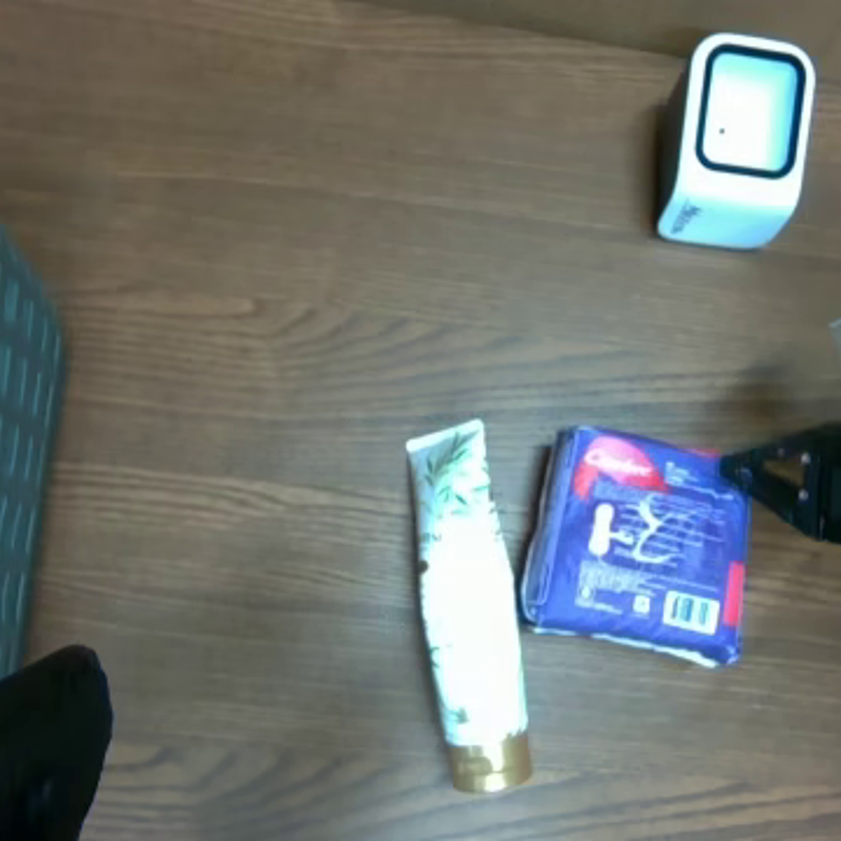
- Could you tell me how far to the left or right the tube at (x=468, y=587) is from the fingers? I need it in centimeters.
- About 1.6 centimeters left.
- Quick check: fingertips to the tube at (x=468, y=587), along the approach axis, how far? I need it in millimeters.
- I'd say 283 millimeters.
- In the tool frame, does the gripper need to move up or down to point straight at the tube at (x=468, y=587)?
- Shift down.
